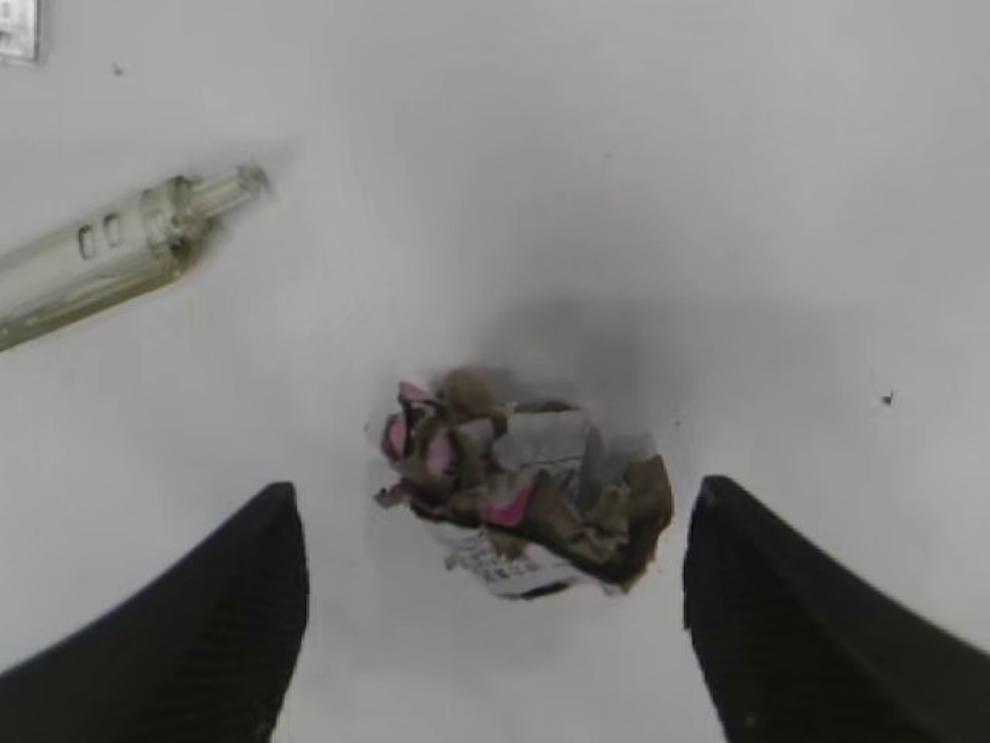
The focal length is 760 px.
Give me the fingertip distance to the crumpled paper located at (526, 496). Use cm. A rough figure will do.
1 cm.
